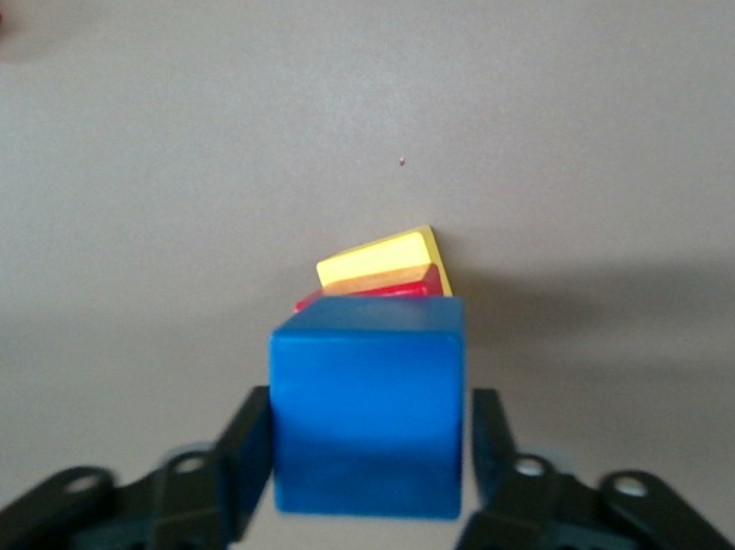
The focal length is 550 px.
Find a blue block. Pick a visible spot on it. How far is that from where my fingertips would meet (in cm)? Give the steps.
Where the fingertips would meet: pixel (379, 418), depth ≈ 16.4 cm
Blue block: pixel (367, 408), depth ≈ 14.2 cm
Forward = object depth − fingertip depth = 14.2 − 16.4 = -2.2 cm
Right of the fingertips ≈ -0.2 cm
Down from the fingertips ≈ -1.1 cm
Straight-line distance = √(forward² + right² + down²) = √((-2.2)² + (-0.2)² + (-1.1)²) = 2.5 cm
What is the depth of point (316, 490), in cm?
14.1
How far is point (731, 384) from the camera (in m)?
0.272
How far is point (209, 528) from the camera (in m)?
0.091
